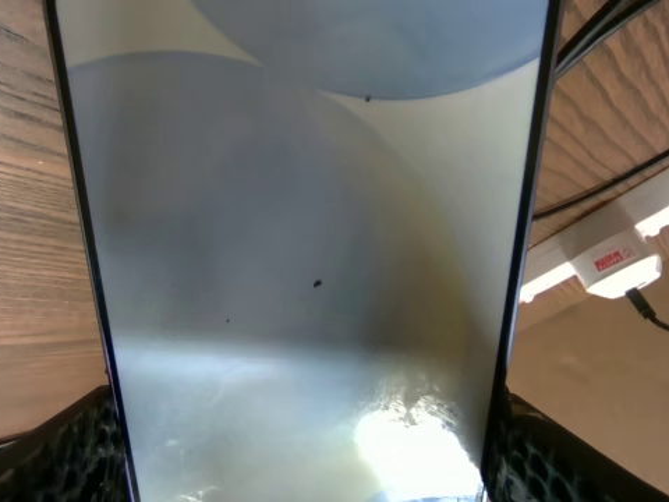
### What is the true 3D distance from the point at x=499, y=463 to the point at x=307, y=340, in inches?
1.7in

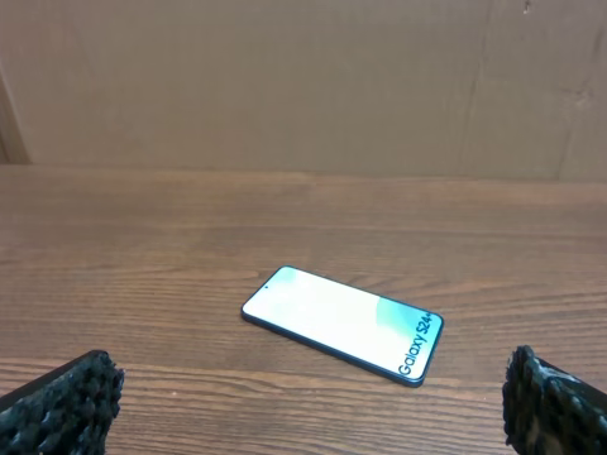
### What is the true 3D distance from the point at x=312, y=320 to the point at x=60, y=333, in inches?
8.3in

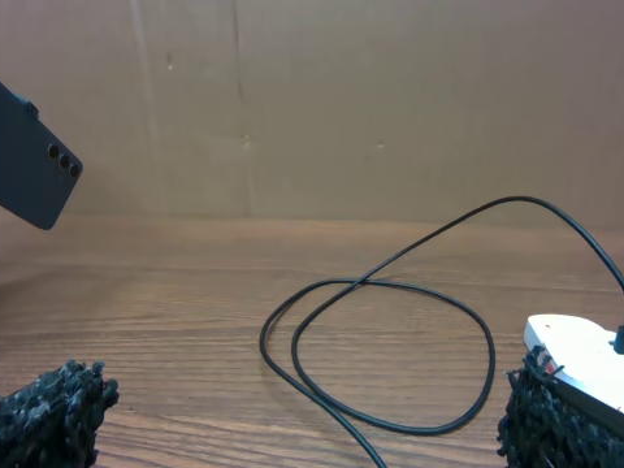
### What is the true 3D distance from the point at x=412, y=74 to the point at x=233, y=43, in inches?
9.5in

